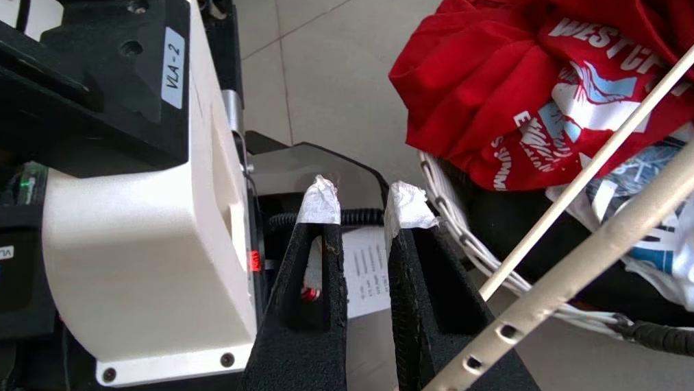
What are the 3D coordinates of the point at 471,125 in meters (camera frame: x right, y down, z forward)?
(0.103, -0.059, 0.383)

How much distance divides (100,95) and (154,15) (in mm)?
70

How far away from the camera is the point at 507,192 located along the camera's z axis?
404 mm

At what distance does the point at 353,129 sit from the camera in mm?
926

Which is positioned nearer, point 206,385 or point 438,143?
point 206,385

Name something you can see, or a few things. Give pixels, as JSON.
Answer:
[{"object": "off-white wire hanger", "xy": [611, 147]}]

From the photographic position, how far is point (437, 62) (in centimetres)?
41.0

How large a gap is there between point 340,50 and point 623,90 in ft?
2.49

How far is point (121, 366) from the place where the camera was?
1.106 feet

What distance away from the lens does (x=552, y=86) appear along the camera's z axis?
0.36m

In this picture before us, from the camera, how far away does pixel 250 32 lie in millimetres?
1198

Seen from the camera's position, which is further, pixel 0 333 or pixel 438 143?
pixel 438 143

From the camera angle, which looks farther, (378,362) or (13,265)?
(378,362)

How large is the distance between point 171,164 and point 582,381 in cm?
63.1

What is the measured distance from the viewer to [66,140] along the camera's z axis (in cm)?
15.4

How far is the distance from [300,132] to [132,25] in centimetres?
79.7

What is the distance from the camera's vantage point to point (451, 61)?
0.41 meters

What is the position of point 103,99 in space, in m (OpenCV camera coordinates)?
(-0.086, -0.034, 0.155)
